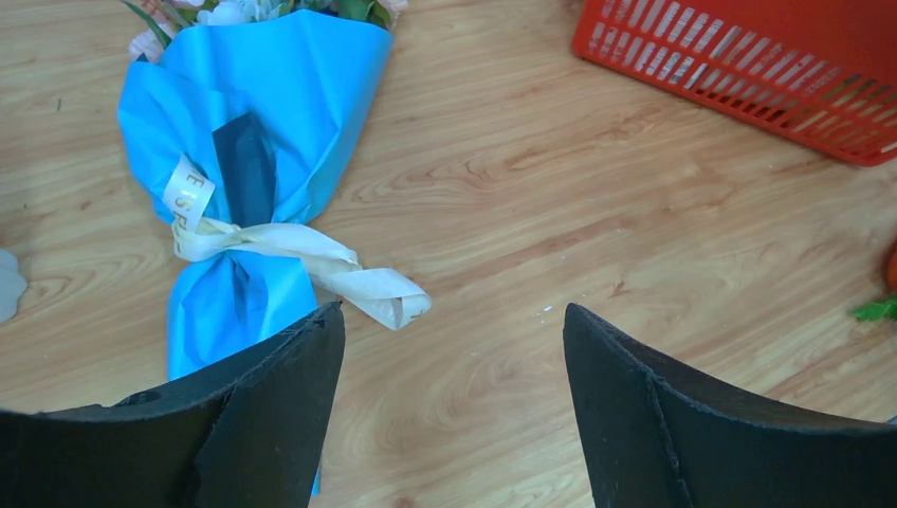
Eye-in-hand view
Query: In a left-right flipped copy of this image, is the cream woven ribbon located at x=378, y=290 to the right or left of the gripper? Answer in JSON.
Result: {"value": "right"}
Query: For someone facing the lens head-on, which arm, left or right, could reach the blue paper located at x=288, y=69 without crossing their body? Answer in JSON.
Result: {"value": "right"}
